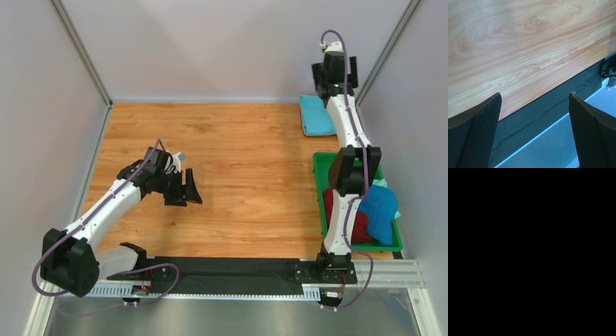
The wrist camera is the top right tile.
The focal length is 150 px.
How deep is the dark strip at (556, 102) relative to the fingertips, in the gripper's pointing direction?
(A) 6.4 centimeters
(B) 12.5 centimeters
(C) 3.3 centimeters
(B)

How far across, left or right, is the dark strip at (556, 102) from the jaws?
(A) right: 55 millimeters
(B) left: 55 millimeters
(A)

